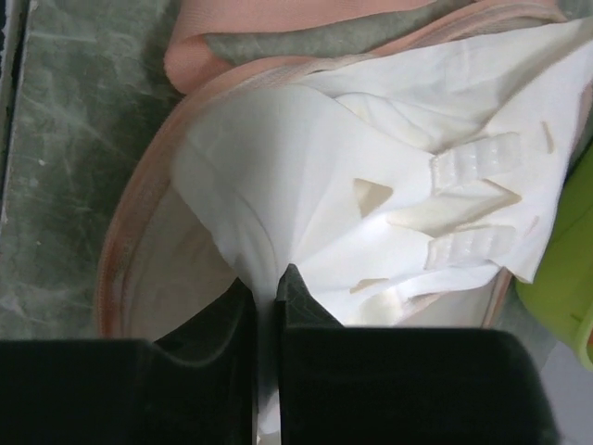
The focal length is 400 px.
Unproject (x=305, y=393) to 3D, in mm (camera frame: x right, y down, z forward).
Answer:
(1, 13, 31)

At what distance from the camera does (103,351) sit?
0.032 m

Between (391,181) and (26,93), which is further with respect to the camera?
(391,181)

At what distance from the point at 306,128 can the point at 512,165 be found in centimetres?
11.7

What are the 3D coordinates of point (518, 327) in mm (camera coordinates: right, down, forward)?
(264, 125, 480)

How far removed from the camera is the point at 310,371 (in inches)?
1.25

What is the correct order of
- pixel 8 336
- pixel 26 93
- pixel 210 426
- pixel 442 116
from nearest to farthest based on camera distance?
pixel 210 426
pixel 26 93
pixel 8 336
pixel 442 116

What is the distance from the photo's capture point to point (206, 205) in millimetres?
130

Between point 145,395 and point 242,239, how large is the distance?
0.096 m

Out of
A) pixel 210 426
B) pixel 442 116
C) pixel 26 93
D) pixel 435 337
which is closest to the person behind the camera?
pixel 435 337

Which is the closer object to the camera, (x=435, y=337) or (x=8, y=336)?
(x=435, y=337)

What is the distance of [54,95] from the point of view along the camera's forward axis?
123 mm

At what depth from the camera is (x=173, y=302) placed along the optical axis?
15.2 cm

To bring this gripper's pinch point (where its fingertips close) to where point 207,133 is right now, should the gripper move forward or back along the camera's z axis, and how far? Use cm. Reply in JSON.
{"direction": "back", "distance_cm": 1.9}

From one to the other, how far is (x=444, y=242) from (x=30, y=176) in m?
0.176

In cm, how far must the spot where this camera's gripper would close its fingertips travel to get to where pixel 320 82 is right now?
7.5

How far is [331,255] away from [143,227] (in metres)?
0.075

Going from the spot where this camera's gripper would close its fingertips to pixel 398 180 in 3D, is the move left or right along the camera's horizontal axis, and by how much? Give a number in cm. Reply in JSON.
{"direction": "right", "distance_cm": 5.2}

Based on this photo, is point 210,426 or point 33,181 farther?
point 33,181

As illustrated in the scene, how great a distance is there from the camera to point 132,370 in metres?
0.032

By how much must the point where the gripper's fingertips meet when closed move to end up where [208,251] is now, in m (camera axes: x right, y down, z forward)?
(-0.024, -0.007, 0.002)

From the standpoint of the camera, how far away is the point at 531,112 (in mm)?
201

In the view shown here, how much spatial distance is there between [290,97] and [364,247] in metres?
0.072

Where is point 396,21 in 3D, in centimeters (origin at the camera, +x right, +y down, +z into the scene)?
(4.7, -9.4, 18.9)

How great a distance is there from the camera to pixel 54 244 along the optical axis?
0.142 meters

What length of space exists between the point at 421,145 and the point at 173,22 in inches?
4.45

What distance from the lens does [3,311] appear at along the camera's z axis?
14.0 centimetres
